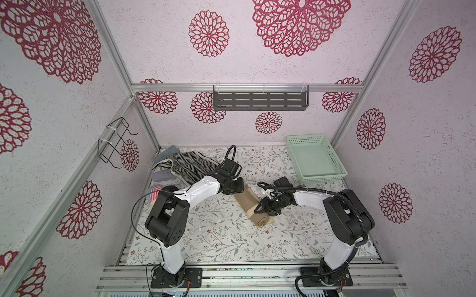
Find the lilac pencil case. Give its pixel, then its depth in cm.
(161, 175), 107.3 cm
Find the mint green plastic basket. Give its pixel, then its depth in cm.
(314, 159), 117.6 cm
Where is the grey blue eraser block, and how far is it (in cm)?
(172, 150), 118.6 cm
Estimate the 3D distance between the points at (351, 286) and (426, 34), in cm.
97.8
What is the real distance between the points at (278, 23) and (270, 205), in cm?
76.8
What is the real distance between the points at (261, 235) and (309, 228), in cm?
23.8
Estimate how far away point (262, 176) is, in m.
1.09
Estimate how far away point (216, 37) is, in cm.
78.9
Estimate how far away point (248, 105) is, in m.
0.95
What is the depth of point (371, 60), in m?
0.86
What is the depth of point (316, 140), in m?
1.23
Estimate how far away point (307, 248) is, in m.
0.83
